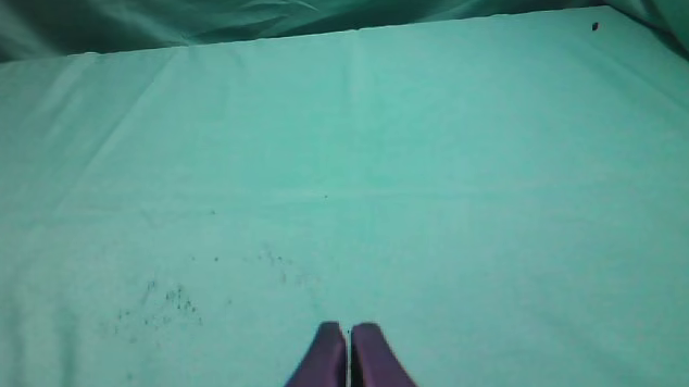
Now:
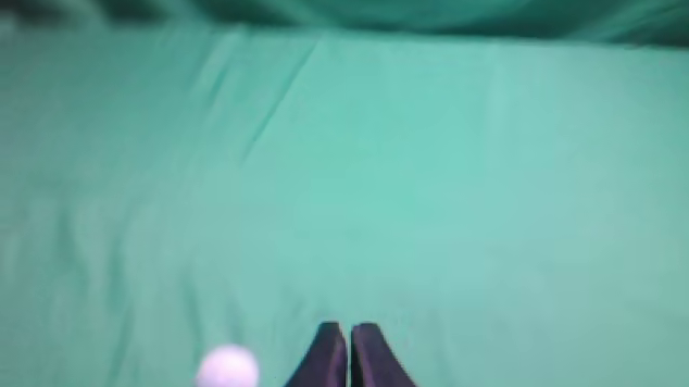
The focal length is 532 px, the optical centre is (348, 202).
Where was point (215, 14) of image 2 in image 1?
[61, 46]
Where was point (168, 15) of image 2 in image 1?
[11, 59]
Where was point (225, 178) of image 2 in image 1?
[60, 183]
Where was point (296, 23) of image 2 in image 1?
[147, 40]
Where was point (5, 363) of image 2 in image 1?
out of view
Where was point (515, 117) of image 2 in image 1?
[377, 84]
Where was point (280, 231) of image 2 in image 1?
[123, 219]
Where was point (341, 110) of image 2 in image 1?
[198, 105]
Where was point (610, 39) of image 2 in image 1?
[460, 15]
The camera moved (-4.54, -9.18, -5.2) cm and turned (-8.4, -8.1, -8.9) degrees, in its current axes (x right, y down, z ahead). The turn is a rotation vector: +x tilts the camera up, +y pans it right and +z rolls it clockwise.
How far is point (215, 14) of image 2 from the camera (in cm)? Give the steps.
Same point in image 1: (61, 46)
Lens distortion: small
With the camera's turn undone = (61, 46) rotated by (8.4, 8.1, 8.9) degrees = (171, -68)
Disparity in y = -68 - 14 = -82 px
Pixels from centre = -68 - 202 = -270 px
Depth = (focal length * move down - pixels from centre * move ahead) / disparity = (532 * (-9.18) - (-270) * (-5.2)) / (-82) = (-4883.76 - 1404) / (-82) = -6287.76 / (-82) = 76.7 cm
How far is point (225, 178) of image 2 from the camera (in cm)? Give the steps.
Same point in image 1: (60, 183)
Lens distortion: small
With the camera's turn undone = (60, 183) rotated by (8.4, 8.1, 8.9) degrees = (158, 71)
Disparity in y = 71 - 178 = -107 px
Pixels from centre = 71 - 202 = -131 px
Depth = (focal length * move down - pixels from centre * move ahead) / disparity = (532 * (-9.18) - (-131) * (-5.2)) / (-107) = (-4883.76 - 681.2) / (-107) = -5564.96 / (-107) = 52.0 cm
